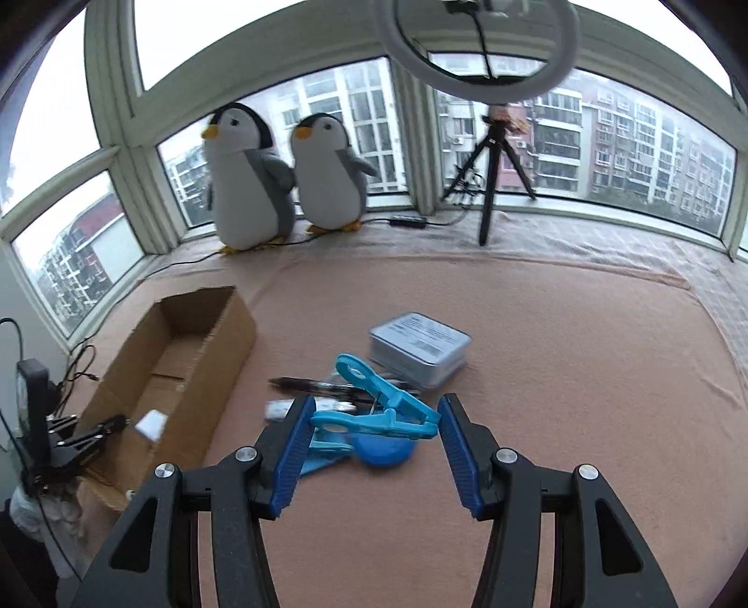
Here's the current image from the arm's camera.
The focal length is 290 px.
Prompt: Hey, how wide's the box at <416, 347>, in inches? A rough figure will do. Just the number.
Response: 3

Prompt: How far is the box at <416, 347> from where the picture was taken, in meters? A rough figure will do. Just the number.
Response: 0.22

